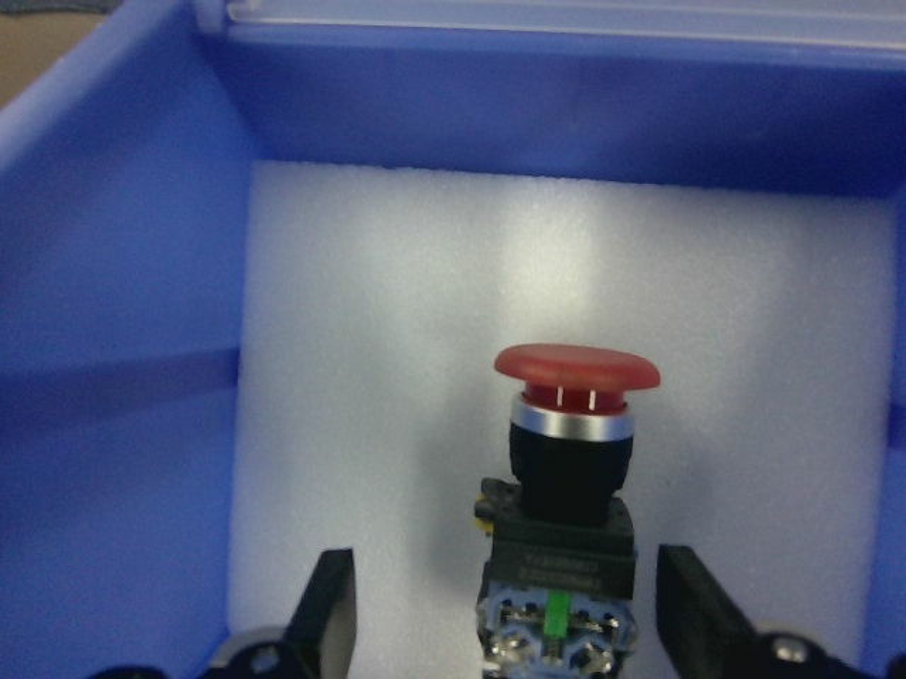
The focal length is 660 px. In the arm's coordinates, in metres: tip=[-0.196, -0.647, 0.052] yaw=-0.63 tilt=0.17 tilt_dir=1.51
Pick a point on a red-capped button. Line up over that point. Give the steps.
Red-capped button: pixel (568, 378)
Where the gripper would land: (504, 576)
Offset right in the picture ≈ 0.016 m
Offset up in the picture ≈ 0.048 m
Picture right, in the arm's axes = (cos(yaw), sin(yaw)) = (cos(-0.63), sin(-0.63)) = (0.808, -0.589)
Picture up, in the arm's axes = (-sin(yaw), cos(yaw)) = (0.589, 0.808)
Move = offset right × picture right + offset up × picture up = 0.016 × (0.808, -0.589) + 0.048 × (0.589, 0.808) = (0.041, 0.029) m
New position = tip + move = (-0.196, -0.647) + (0.041, 0.029) = (-0.155, -0.618) m
Distance to move = √(0.041² + 0.029²) = 0.050 m
Lined up before moving (within 0.02 m)? 0.050 ≥ 0.02, so no
